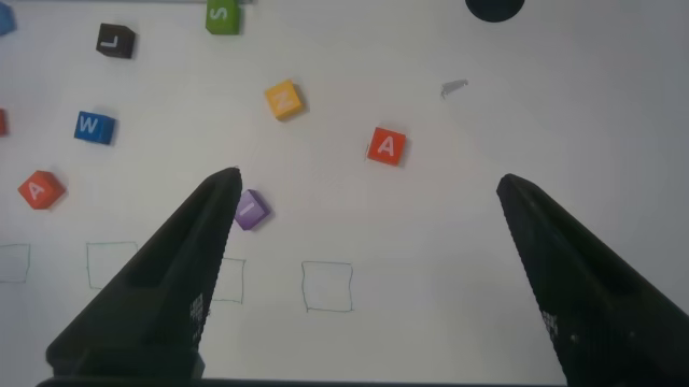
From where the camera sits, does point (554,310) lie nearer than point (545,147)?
Yes.

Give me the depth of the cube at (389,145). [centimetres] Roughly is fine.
33 cm.

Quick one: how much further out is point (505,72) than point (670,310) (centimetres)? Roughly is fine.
27 cm.

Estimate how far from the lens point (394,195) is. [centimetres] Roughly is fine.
35 cm.

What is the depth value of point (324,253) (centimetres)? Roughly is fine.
35 cm.

